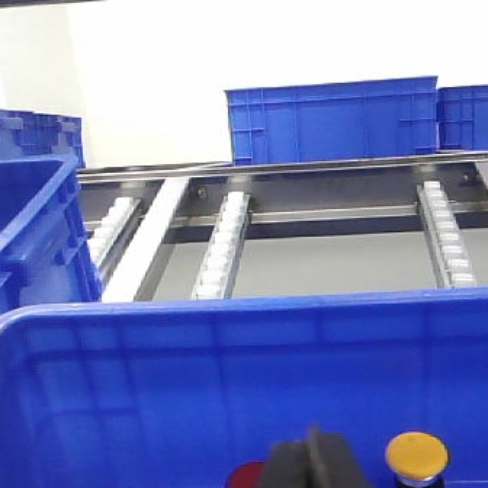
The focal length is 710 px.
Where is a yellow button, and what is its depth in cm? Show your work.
Location: (417, 455)
Endpoints: (385, 456), (448, 456)
Size in the image = 448 − 385 = 63 px
True size ≈ 3.8 cm
Depth = focal length × true size / size in the image = 710 × 3.8 / 63 = 42.8 cm
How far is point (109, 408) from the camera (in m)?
0.50
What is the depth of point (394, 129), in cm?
140.2
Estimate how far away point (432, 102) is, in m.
1.38
